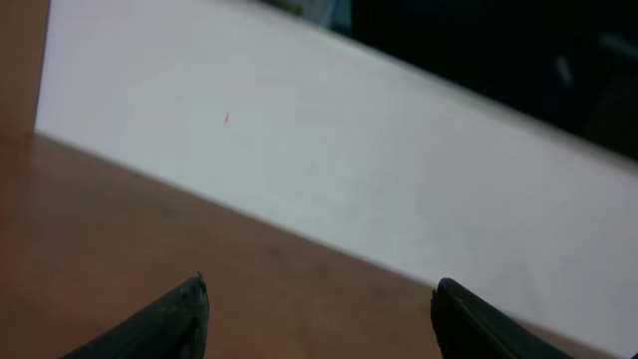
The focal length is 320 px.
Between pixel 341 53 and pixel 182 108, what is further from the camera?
pixel 182 108

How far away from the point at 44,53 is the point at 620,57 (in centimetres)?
104.5

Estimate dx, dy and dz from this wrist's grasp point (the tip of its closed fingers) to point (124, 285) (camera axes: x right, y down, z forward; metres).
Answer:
(-0.227, 0.088, 0.276)

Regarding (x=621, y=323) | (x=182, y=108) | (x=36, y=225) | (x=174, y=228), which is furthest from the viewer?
(x=621, y=323)

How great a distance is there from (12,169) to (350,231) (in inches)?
22.22

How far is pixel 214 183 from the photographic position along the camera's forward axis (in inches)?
25.03

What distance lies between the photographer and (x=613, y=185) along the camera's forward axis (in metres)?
0.602

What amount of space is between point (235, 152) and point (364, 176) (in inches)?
9.76

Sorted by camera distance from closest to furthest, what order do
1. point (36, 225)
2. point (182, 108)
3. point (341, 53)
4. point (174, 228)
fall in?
point (36, 225)
point (174, 228)
point (341, 53)
point (182, 108)

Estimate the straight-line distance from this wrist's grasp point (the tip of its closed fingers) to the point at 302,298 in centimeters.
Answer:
40.1

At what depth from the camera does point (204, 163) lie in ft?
2.048

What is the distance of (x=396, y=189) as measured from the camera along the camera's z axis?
2.031 feet

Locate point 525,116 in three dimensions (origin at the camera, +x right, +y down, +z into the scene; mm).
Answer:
(384, -121, 603)

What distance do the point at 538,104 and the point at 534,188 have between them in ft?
0.525

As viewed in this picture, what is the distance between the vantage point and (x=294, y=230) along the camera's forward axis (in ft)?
2.140

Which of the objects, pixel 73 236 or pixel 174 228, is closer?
pixel 73 236

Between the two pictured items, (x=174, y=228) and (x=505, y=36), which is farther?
(x=505, y=36)

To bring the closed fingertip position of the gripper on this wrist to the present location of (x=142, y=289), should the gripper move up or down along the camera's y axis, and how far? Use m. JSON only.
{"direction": "down", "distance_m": 0.094}

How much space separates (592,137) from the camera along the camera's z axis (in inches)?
24.43

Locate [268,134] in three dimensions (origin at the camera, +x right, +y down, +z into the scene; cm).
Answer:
(-9.8, -8.6, 60.2)

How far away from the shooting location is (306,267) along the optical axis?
549mm

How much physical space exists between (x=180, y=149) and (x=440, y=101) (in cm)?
48.9

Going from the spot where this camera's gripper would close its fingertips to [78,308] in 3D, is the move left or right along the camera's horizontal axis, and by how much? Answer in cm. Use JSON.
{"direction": "left", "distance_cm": 24.5}

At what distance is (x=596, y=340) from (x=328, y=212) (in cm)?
65.7

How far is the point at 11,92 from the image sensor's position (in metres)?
0.555

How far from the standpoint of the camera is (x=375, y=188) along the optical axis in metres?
0.620

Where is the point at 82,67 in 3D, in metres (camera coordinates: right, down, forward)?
(-0.439, -0.208, 0.588)
